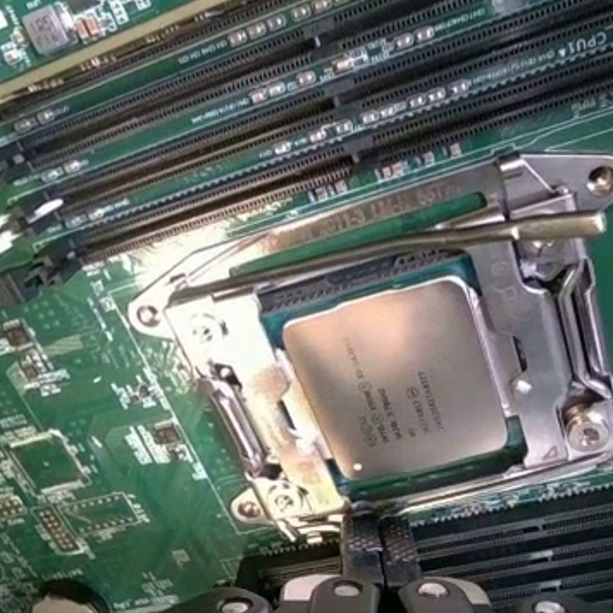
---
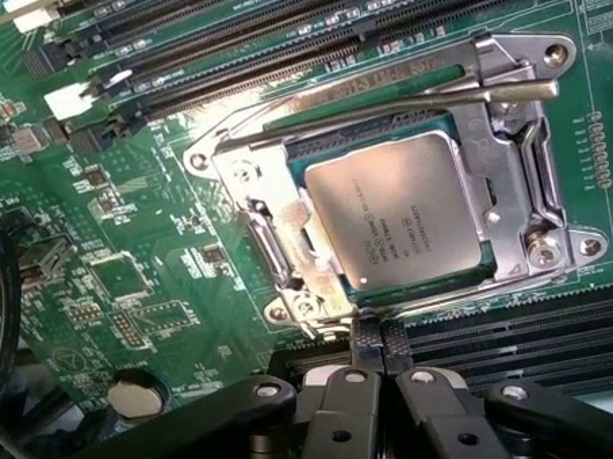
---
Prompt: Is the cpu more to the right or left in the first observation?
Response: Right

